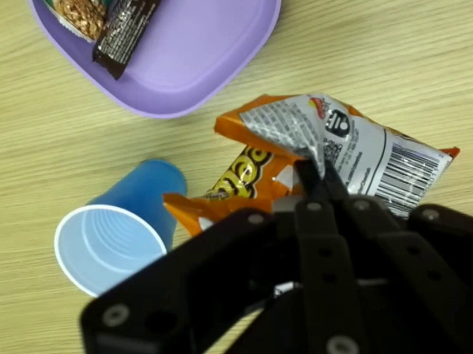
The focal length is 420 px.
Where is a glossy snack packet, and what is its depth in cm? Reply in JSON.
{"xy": [299, 126], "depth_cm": 17.3}
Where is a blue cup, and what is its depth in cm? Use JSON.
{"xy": [115, 232], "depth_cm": 38.5}
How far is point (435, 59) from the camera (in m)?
0.35
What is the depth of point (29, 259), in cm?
51.5
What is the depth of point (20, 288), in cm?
53.8
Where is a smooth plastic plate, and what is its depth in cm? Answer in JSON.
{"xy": [212, 23], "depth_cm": 36.4}
